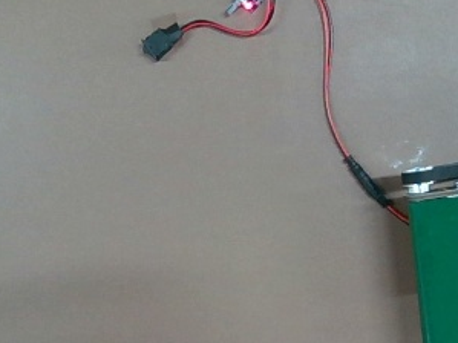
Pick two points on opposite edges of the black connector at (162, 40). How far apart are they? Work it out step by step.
Physical size ≈ 3.9 cm
Edges: (146, 54), (179, 26)
Size in the image = √((179 - 146)² + (54 - 26)²) = 43 px
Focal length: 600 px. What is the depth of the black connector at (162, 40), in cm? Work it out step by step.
Depth = focal length × physical size / size in the image = 600 × 3.9 / 43 = 54.4 cm
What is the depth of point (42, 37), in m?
0.549
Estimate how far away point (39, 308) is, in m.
0.595
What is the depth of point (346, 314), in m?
0.587
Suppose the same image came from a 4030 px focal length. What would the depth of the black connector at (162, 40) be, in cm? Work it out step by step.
Depth = focal length × physical size / size in the image = 4030 × 3.9 / 43 = 365.5 cm
